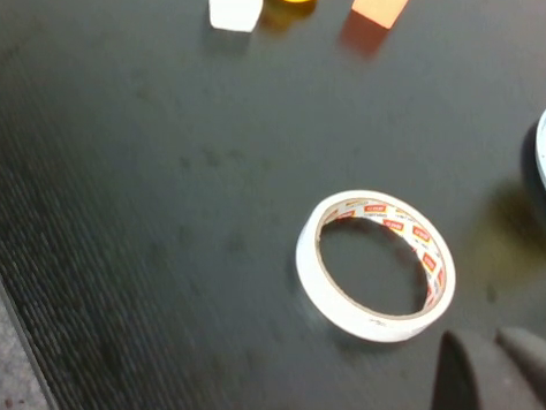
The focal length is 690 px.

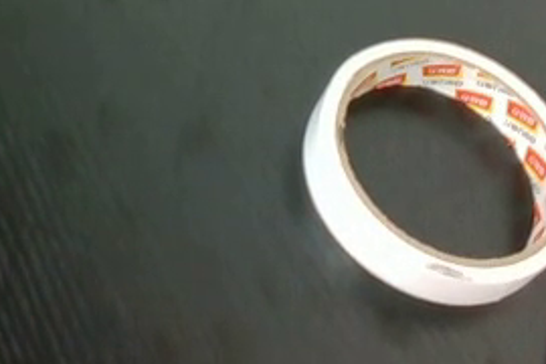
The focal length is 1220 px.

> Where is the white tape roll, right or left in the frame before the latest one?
right
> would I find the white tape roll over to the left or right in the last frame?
right
